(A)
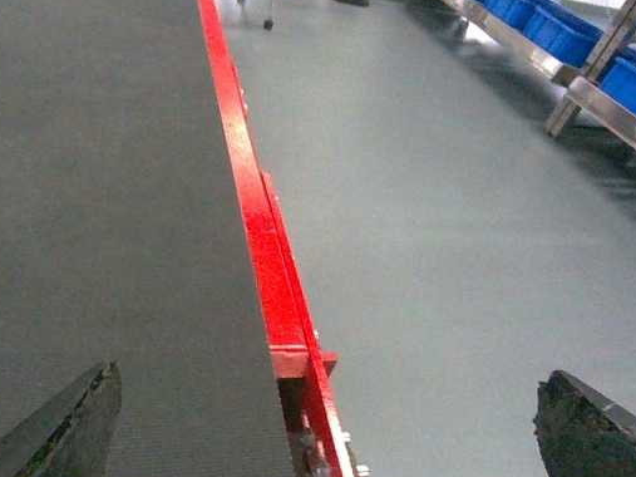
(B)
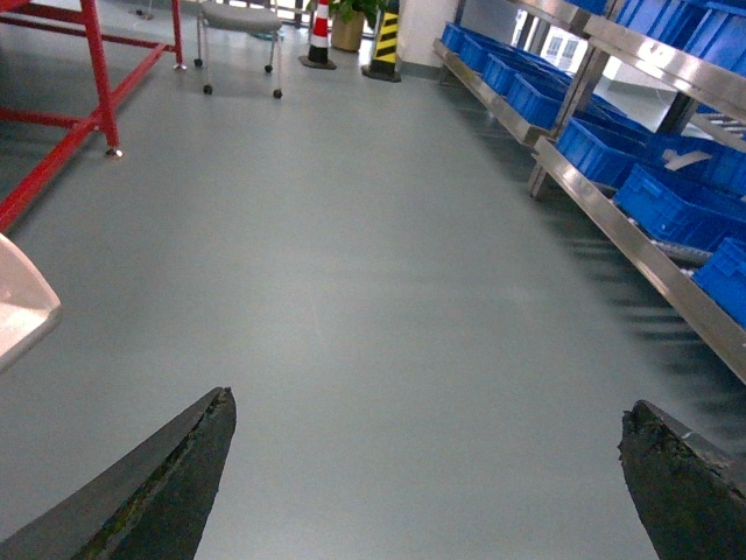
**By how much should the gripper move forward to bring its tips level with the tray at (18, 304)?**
9.3 centimetres.

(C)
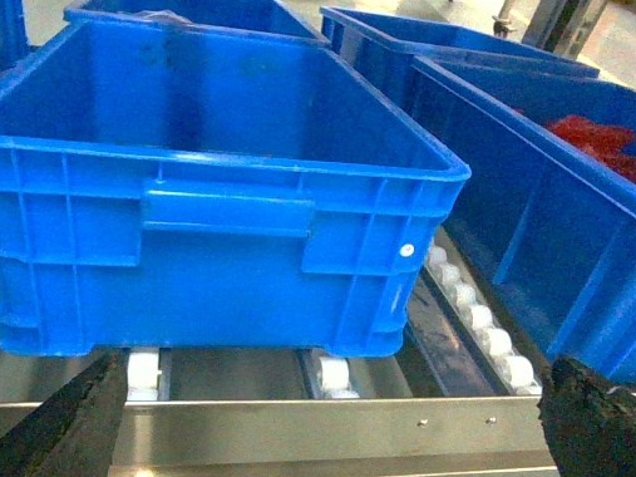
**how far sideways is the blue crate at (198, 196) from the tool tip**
5.2 centimetres left.

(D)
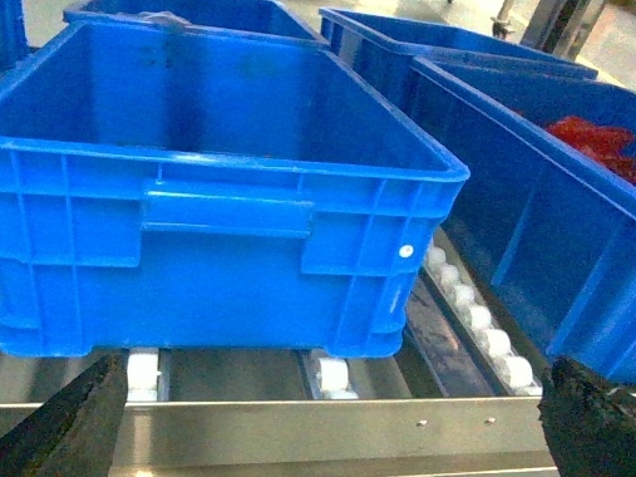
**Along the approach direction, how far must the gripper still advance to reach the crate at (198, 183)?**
20.2 centimetres.

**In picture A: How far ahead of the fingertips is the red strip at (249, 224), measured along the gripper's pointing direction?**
34.6 centimetres.

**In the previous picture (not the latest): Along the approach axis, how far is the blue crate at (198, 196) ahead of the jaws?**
19.1 centimetres.

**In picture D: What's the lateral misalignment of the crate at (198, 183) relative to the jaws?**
5.4 centimetres left.

